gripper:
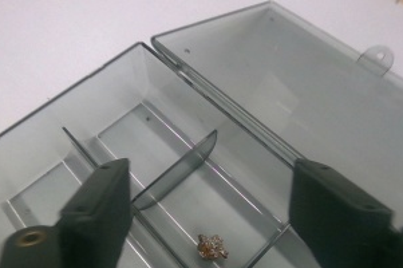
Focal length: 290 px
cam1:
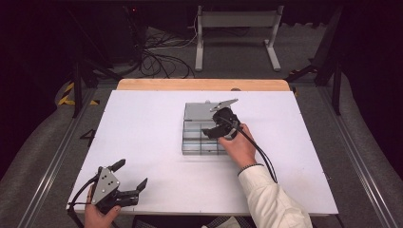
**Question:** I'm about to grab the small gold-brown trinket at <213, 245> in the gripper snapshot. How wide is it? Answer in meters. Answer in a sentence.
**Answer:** The small gold-brown trinket at <213, 245> in the gripper snapshot has a width of 0.014 meters.

